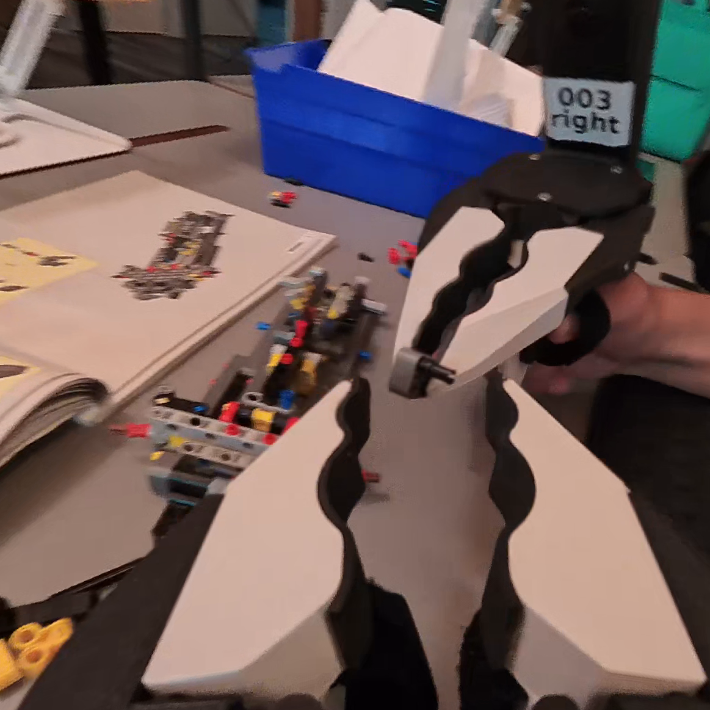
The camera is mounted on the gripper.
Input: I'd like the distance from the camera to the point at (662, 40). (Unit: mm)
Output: 1091
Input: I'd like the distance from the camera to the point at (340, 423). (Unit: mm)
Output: 114
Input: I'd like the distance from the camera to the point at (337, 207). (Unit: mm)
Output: 539
